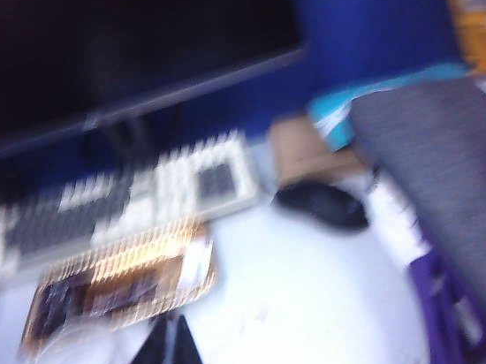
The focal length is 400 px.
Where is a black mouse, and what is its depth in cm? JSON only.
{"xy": [321, 203], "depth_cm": 47.3}
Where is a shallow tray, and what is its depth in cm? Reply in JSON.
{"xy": [120, 283], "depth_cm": 49.0}
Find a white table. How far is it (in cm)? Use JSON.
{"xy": [310, 287], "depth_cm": 41.7}
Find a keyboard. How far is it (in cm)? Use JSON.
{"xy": [125, 200], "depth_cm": 61.2}
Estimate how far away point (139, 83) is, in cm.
53.2
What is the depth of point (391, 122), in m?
0.427
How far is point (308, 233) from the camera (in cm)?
48.2
